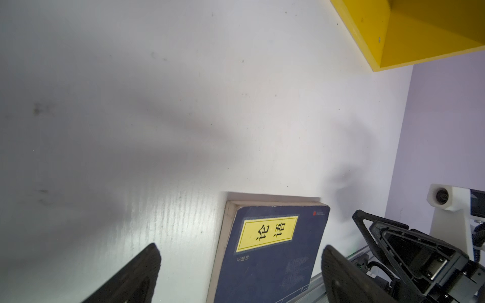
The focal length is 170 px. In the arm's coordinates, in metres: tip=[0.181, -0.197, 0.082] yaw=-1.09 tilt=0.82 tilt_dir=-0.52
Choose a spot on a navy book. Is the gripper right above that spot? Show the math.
Navy book: at (271, 234)
Where the gripper would land: (191, 216)
Gap right in the image ≈ 0.090 m
Gap up in the image ≈ -0.040 m
Image right, in the arm's axes = (cos(yaw), sin(yaw)) = (cos(-1.09), sin(-1.09)) = (0.462, -0.887)
Image up, in the arm's axes = (-sin(yaw), cos(yaw)) = (0.887, 0.462)
Move = gap right × image right + gap up × image up = 0.090 × (0.462, -0.887) + (-0.040) × (0.887, 0.462) = (0.006, -0.098) m
New position = tip + move = (0.181, -0.197) + (0.006, -0.098) = (0.187, -0.295) m
Distance to move = √(0.006² + (-0.098)²) = 0.098 m
Lined up (within 0.02 m)? 0.098 ≥ 0.02, so no
